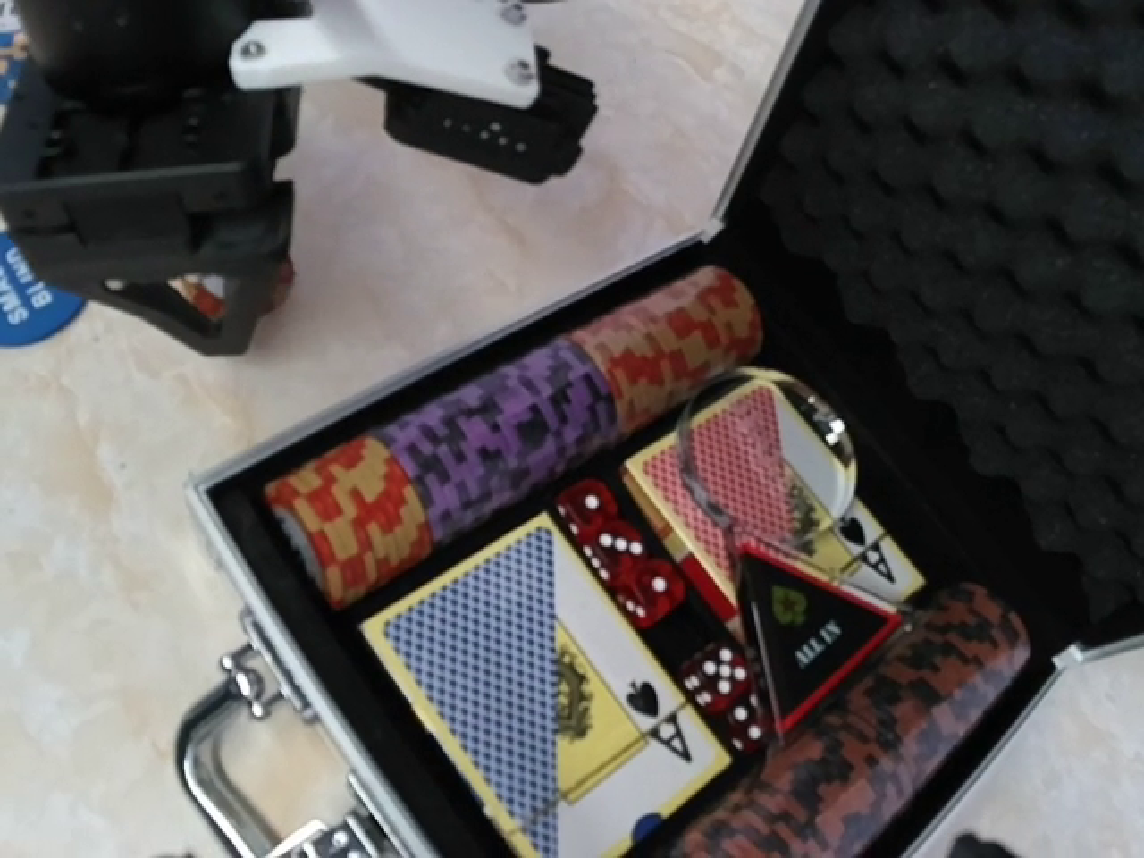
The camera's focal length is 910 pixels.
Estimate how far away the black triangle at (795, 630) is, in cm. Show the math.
True size ≈ 4.3 cm
Edges: (742, 574), (841, 677)
Apparent size = √((841 − 742)² + (677 − 574)²) = 143 px
Depth = focal length × true size / apparent size = 910 × 4.3 / 143 = 27.4 cm
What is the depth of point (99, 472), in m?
0.262
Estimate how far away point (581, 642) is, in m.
0.252
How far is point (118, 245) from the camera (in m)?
0.198
